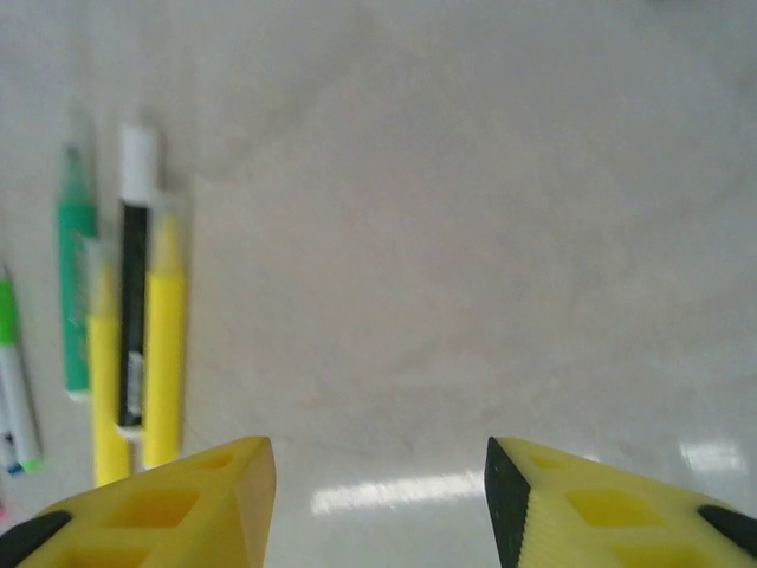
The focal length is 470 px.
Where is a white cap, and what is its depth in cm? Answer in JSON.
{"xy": [140, 153], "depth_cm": 20.2}
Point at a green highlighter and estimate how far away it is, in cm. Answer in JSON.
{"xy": [77, 213], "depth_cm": 21.4}
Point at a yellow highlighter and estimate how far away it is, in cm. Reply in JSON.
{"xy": [167, 281], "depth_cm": 20.2}
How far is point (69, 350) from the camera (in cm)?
22.4
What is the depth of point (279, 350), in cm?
20.0
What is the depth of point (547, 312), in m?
0.162
